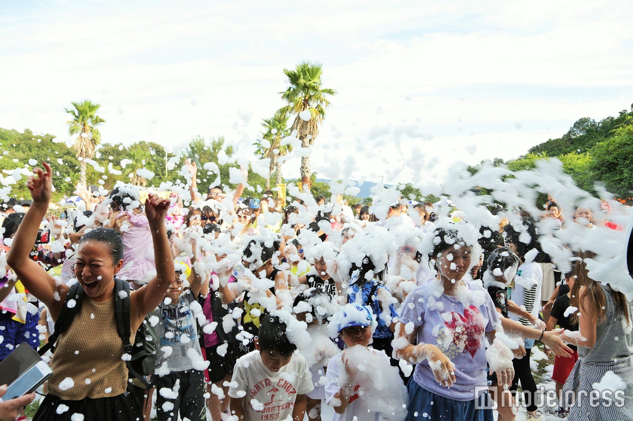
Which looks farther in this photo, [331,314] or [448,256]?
[331,314]

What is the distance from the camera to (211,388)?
4086 mm

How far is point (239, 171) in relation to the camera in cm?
443

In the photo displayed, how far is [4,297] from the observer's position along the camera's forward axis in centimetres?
373

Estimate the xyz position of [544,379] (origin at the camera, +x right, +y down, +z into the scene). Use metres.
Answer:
(2.37, 1.75, 5.07)

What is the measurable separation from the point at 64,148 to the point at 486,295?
123ft

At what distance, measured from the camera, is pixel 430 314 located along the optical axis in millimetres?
2781

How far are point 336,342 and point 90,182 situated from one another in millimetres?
29580

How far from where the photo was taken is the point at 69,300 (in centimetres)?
230

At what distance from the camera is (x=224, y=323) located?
3.98 metres

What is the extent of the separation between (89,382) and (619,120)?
30.9 meters

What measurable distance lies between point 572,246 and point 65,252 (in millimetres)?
4495

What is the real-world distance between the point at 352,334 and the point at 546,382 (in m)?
3.06

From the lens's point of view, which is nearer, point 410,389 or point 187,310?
point 410,389

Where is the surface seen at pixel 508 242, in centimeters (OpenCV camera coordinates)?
(183, 31, 468)

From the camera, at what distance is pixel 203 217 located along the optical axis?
5160 mm

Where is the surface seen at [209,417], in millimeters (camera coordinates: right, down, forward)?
(-922, 1782, 4219)

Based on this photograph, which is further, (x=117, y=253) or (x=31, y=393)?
(x=117, y=253)

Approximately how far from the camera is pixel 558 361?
4.33 meters

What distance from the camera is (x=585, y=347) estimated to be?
3020mm

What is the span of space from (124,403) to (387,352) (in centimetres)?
205

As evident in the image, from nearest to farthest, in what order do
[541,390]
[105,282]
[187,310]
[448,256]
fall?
[105,282]
[448,256]
[187,310]
[541,390]

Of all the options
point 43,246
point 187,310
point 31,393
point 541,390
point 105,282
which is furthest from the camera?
point 43,246
